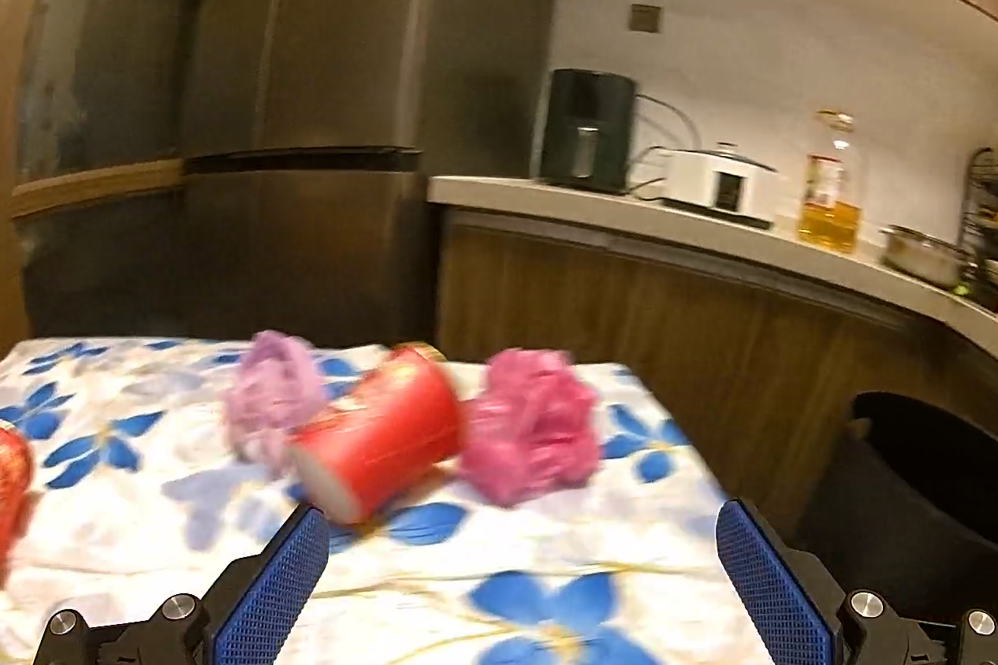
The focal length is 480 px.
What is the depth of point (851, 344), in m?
0.696
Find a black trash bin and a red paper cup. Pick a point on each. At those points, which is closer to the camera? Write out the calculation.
Black trash bin: at (925, 514), depth ~ 18.0 cm
Red paper cup: at (381, 436), depth ~ 22.0 cm
Depths: 18.0 < 22.0
Closer to the camera: black trash bin
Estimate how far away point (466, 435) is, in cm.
26.9
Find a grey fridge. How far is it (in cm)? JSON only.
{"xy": [369, 44], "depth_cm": 65.5}
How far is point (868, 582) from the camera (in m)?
0.213
